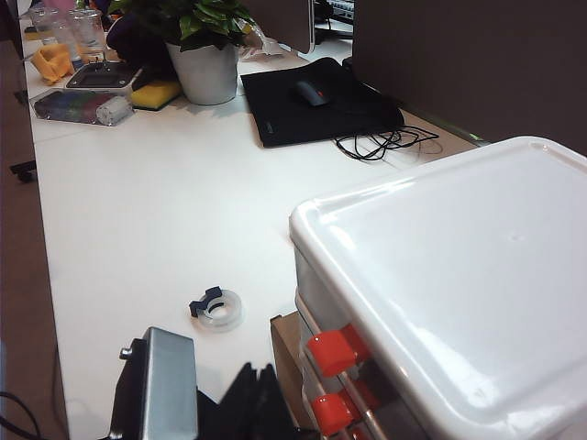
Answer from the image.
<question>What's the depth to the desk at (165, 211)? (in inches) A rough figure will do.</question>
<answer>25</answer>
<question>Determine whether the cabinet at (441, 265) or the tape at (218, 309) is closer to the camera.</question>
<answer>cabinet</answer>
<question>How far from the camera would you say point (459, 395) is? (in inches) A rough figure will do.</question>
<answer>5</answer>
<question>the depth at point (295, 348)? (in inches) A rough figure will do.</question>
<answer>13</answer>
